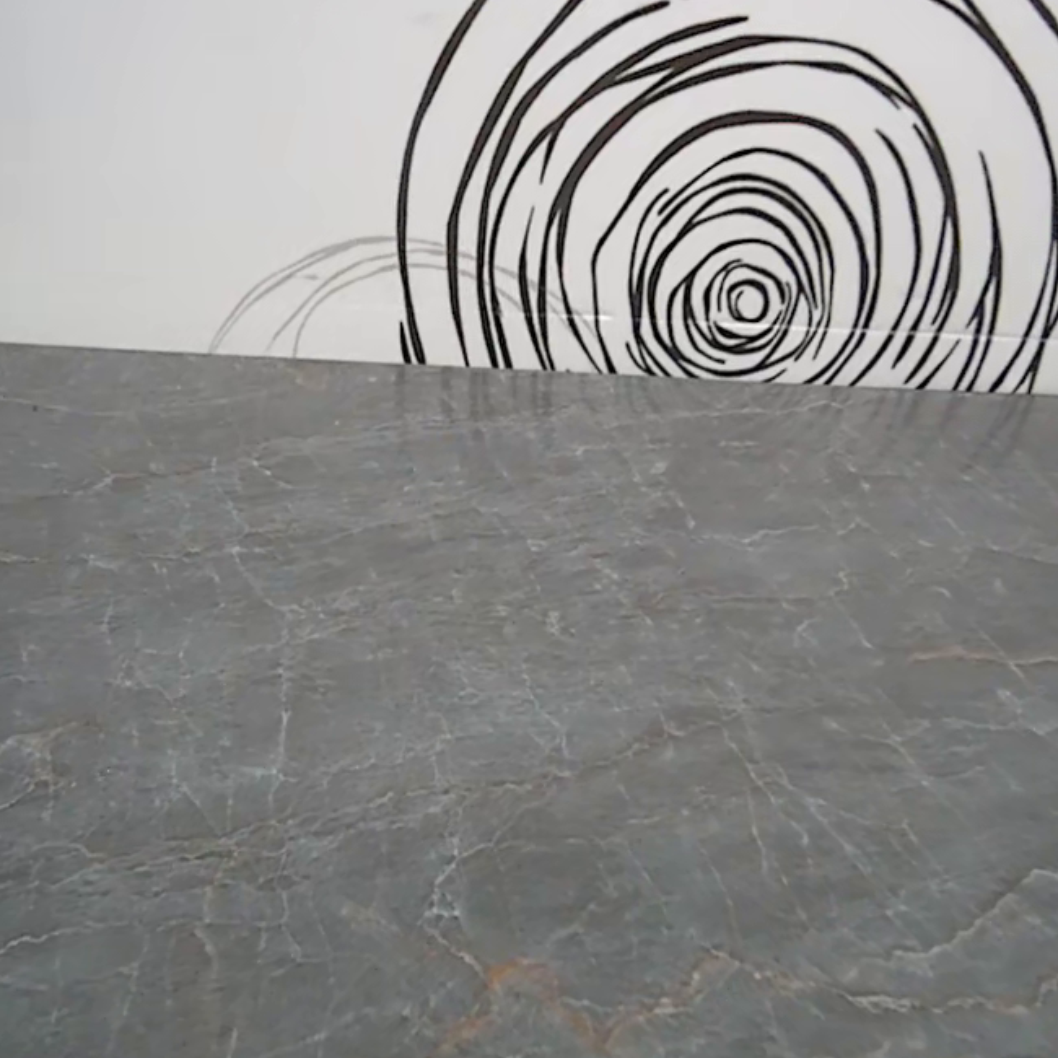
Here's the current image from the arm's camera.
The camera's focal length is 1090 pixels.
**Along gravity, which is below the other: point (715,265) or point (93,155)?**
Point (715,265)

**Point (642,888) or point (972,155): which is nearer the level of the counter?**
Point (642,888)

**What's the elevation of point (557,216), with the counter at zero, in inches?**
1.8 in

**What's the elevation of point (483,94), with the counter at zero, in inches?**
3.7 in

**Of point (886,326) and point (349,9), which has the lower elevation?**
Point (886,326)

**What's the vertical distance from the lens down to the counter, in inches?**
8.5 in

